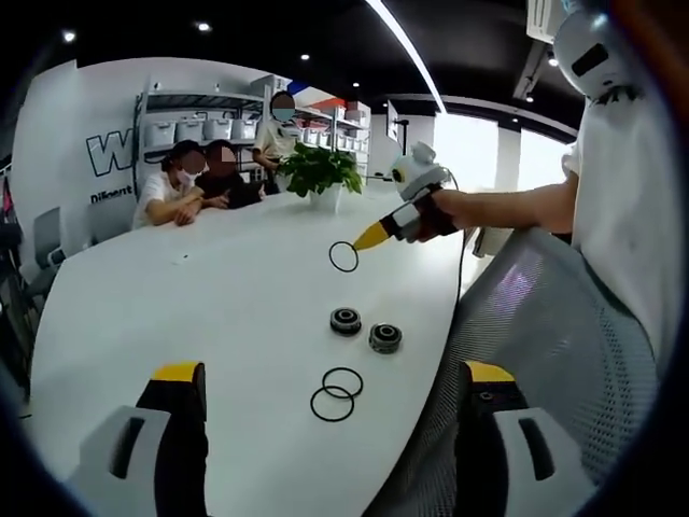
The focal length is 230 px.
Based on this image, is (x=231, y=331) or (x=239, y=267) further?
(x=239, y=267)

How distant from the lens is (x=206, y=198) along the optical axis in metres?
1.079

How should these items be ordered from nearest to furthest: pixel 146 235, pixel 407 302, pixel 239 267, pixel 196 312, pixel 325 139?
1. pixel 196 312
2. pixel 407 302
3. pixel 239 267
4. pixel 146 235
5. pixel 325 139

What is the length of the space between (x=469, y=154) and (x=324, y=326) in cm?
582.3

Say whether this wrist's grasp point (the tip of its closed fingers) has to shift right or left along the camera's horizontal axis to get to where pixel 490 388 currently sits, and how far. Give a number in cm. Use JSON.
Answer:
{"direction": "right", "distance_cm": 6.1}

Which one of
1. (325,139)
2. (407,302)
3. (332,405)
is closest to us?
(332,405)

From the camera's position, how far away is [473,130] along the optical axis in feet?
13.611

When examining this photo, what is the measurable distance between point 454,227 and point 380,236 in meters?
0.130

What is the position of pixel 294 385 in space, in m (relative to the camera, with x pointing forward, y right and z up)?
(0.214, -0.048, -0.131)

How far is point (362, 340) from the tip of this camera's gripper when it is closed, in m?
0.176

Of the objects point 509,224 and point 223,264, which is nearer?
point 509,224

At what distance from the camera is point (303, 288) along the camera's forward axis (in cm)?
39.6

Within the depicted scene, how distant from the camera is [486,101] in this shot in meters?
3.110

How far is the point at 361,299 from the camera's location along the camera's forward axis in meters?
0.372

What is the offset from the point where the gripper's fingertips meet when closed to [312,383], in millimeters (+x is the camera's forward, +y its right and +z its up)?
(102, -32, -72)

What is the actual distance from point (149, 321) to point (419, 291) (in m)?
0.479

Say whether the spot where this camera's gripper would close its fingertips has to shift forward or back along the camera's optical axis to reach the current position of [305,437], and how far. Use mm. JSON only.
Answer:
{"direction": "forward", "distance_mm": 42}

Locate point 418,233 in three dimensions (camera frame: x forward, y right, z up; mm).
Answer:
(318, 116, 42)

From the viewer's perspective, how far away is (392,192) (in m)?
1.749

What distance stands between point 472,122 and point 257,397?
6.229 m

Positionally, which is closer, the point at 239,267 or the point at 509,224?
the point at 509,224

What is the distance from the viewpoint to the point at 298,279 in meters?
0.423

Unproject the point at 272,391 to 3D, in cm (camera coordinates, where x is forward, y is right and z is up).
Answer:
(20.3, -7.0, -13.6)

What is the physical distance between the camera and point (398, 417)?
0.590 ft

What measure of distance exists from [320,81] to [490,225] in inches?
179.35

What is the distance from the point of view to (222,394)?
18.7 cm

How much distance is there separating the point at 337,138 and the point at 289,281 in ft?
12.830
